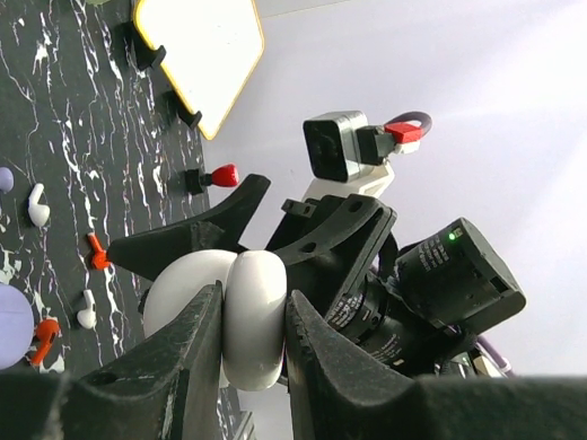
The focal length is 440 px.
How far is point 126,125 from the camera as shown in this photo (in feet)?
1.612

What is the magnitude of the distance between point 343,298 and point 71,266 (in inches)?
9.32

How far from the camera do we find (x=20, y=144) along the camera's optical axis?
0.303m

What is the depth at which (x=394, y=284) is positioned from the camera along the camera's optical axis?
298mm

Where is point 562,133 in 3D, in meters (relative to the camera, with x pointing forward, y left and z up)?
(0.786, -0.453, 0.145)

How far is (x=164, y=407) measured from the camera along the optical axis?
60 millimetres

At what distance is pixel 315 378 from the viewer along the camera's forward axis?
77 mm

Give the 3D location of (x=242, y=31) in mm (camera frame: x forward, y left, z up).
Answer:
(714, 83, 301)

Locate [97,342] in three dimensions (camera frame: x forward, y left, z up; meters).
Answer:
(0.359, 0.167, -0.104)

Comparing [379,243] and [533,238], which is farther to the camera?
[533,238]

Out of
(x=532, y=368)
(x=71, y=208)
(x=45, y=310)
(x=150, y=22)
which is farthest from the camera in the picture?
(x=532, y=368)

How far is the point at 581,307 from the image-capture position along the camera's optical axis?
2.509ft

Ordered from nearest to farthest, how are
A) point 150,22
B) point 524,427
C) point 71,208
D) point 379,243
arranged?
point 524,427, point 379,243, point 71,208, point 150,22

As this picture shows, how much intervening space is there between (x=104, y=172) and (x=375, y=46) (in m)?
0.592

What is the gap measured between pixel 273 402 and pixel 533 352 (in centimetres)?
46.6

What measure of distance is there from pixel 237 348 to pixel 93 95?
0.381 metres

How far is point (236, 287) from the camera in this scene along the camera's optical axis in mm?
130

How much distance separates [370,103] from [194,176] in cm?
35.5

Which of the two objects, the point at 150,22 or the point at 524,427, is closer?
the point at 524,427

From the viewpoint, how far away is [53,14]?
376mm

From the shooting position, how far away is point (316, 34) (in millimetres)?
845

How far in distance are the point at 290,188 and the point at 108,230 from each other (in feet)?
1.501

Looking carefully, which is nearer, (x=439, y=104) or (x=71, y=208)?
(x=71, y=208)
